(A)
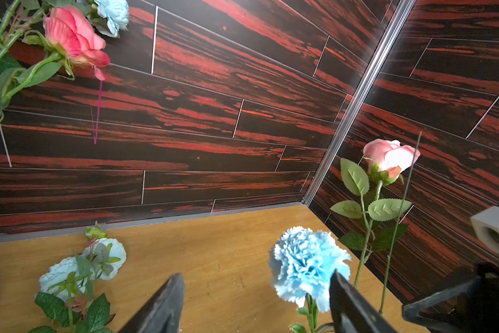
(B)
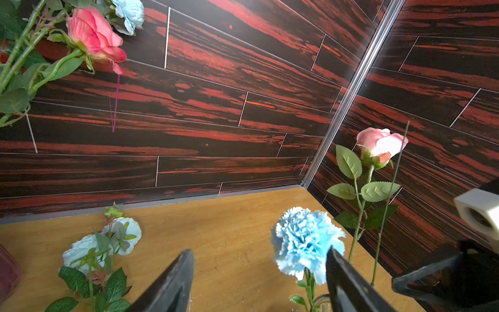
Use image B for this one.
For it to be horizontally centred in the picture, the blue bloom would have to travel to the right.
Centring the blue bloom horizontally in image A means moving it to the right.
